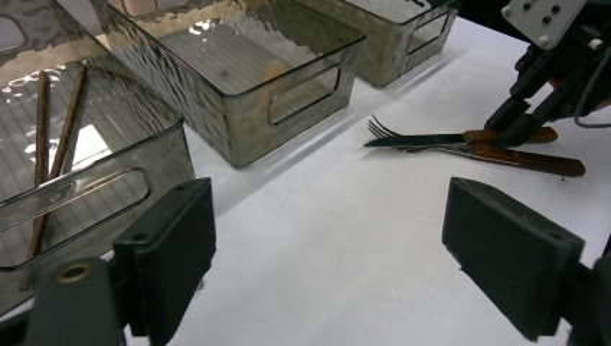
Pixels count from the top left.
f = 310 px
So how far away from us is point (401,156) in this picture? ~29.2 cm
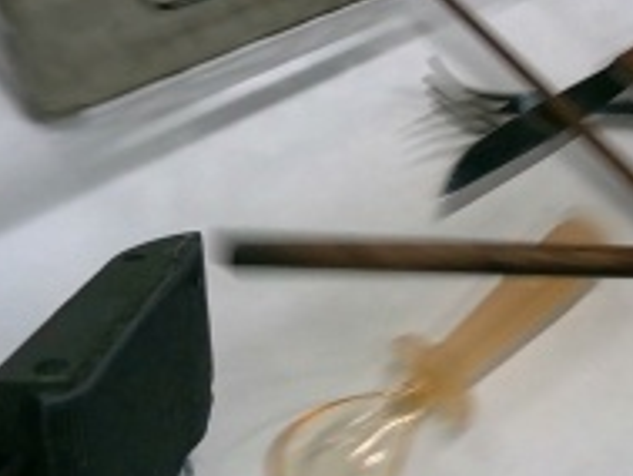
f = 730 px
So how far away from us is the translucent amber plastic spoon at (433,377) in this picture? ~18.9 cm
